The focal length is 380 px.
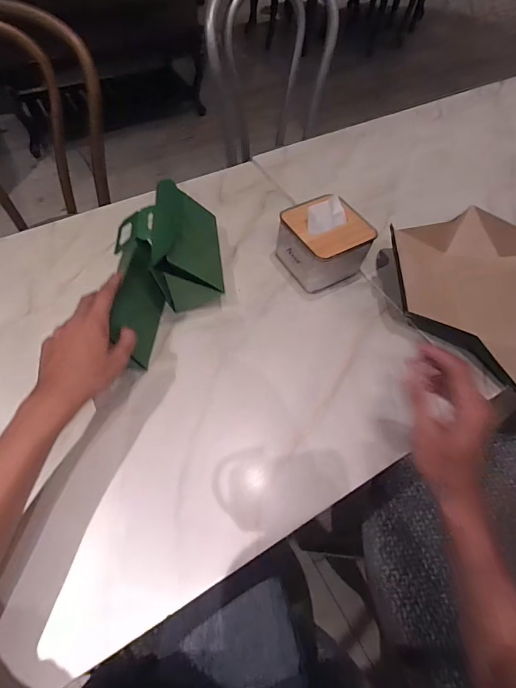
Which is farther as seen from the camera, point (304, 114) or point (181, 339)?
point (304, 114)

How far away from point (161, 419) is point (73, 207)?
2.482 feet

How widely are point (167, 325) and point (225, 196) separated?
1.025 feet

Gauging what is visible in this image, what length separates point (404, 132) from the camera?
0.827m

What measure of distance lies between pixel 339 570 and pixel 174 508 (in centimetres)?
80.0

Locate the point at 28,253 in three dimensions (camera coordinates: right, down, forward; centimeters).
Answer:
(-36.7, -14.4, 57.7)

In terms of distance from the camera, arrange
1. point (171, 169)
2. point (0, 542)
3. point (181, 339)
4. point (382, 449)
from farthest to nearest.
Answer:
point (171, 169)
point (181, 339)
point (382, 449)
point (0, 542)

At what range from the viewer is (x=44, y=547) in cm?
40.0

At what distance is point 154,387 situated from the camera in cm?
49.7

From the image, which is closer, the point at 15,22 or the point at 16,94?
the point at 15,22

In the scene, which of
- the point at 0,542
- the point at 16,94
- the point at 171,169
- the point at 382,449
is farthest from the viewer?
the point at 171,169

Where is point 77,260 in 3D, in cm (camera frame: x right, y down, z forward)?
(-29.7, -13.8, 59.9)

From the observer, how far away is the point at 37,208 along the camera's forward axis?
5.286ft

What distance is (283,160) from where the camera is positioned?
0.741 metres

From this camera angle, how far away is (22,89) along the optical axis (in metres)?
1.615

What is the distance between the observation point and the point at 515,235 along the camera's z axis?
63.1 cm

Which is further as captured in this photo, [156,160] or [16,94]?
[156,160]

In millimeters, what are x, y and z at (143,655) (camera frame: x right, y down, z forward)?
(-154, 413, 540)

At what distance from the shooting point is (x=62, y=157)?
33.78 inches

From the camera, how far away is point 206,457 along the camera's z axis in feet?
1.515

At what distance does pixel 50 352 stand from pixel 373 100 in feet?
7.079

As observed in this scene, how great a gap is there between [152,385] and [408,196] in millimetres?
595

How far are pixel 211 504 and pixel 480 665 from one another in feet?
0.883
